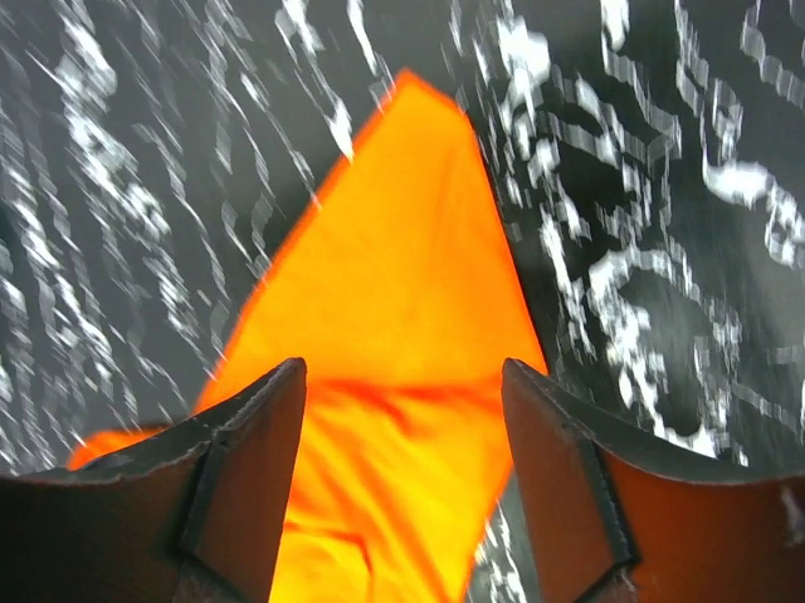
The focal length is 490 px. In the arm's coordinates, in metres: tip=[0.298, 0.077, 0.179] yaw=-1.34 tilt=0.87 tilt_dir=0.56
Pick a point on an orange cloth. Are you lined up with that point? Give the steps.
Orange cloth: at (393, 285)
Going straight down, the gripper lands at: (502, 323)
Error right in the picture: about -0.072 m
Error up in the picture: about 0.023 m
Picture right, in the arm's axes = (cos(yaw), sin(yaw)) = (cos(-1.34), sin(-1.34)) = (0.229, -0.973)
Picture up, in the arm's axes = (-sin(yaw), cos(yaw)) = (0.973, 0.229)
Move = error right * picture right + error up * picture up = -0.072 * (0.229, -0.973) + 0.023 * (0.973, 0.229) = (0.006, 0.075) m
New position = tip + move = (0.298, 0.077) + (0.006, 0.075) = (0.304, 0.152) m
Length of the move = sqrt(0.006^2 + 0.075^2) = 0.075 m
Lined up (within 0.02 m)? 0.075 >= 0.02, so no
